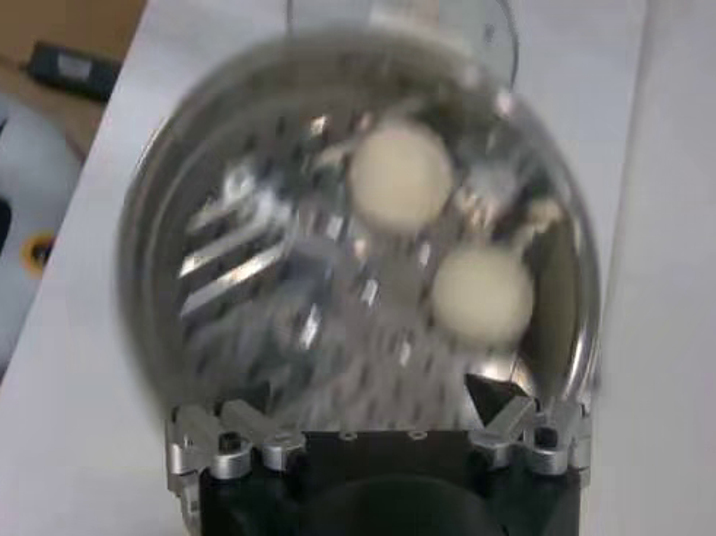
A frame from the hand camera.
Input: Report the depth value at the point at (104, 313).
Output: 0.428 m
Input: So how far away from us is the point at (385, 216) in this picture?
Output: 0.340 m
Input: With the point at (362, 111) as zero, what's the depth of the point at (613, 241)?
Output: 0.233 m
Input: Tell me the distance from the camera to the point at (658, 203).
Output: 0.592 m
